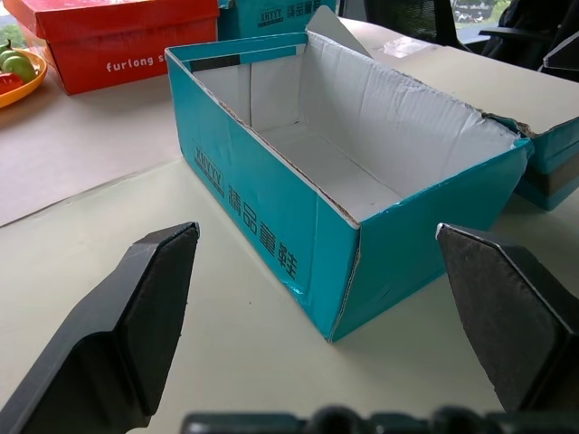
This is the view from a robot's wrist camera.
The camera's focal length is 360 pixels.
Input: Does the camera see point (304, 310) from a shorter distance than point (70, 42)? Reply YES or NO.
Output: YES.
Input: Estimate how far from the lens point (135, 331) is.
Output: 6.3 centimeters.
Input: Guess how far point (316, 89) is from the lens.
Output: 35.7 centimeters.
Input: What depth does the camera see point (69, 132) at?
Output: 37.2 centimeters.
